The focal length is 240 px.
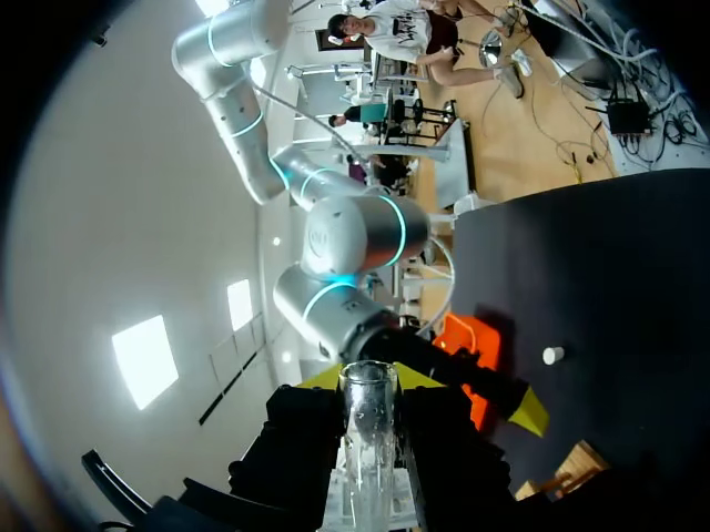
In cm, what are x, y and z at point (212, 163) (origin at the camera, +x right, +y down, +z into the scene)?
(-175.9, -129.9, 202.5)

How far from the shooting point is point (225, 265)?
255.4cm

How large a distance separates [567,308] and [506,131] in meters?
1.606

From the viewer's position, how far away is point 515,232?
0.339 meters

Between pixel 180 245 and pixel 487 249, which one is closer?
pixel 487 249

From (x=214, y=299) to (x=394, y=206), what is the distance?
2672 mm

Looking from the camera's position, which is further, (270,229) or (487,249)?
(270,229)

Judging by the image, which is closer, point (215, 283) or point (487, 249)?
point (487, 249)

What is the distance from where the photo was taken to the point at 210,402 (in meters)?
1.850

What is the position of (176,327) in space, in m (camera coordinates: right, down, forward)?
(-1.707, 0.450, 1.573)

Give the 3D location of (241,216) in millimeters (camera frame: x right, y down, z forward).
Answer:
(-1785, -864, 2930)

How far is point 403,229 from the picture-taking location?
0.959 feet

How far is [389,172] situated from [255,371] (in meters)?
4.122

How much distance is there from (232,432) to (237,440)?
0.191 metres

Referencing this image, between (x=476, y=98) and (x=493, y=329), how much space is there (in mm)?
2093

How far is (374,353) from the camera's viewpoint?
0.783ft

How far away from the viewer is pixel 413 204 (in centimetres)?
31.7

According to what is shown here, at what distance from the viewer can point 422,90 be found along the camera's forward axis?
276.9 centimetres

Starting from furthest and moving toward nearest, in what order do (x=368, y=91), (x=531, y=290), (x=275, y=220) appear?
(x=275, y=220) → (x=368, y=91) → (x=531, y=290)

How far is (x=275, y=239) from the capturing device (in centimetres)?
422.0

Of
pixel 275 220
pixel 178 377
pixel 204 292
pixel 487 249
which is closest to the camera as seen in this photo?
pixel 487 249

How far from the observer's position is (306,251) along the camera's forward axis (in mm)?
297

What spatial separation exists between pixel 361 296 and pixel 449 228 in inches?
84.28
